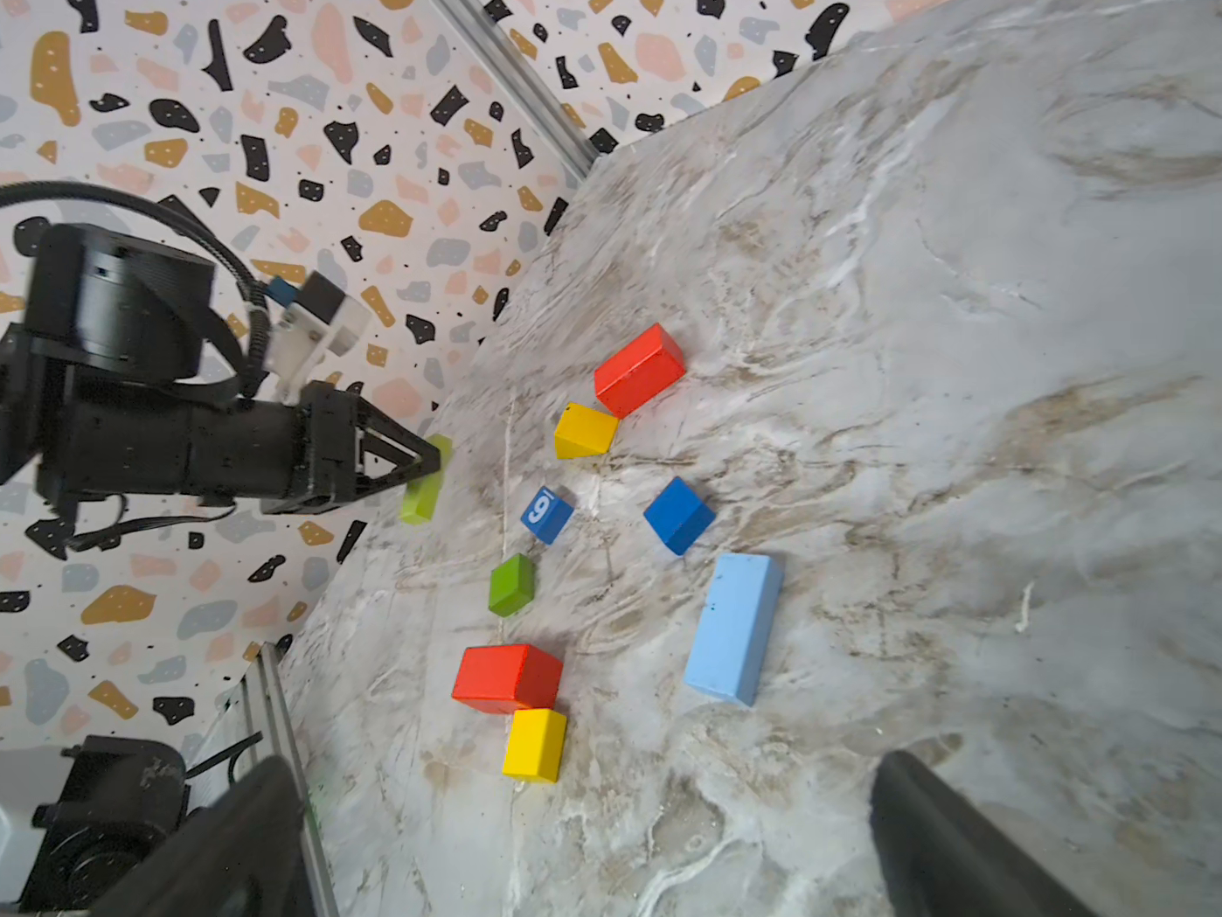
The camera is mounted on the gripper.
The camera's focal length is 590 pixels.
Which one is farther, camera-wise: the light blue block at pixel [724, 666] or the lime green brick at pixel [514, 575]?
the lime green brick
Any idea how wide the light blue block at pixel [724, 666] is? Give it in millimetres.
31 millimetres
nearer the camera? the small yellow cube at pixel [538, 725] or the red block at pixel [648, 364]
the small yellow cube
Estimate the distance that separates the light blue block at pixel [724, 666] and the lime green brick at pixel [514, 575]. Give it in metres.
0.181 metres
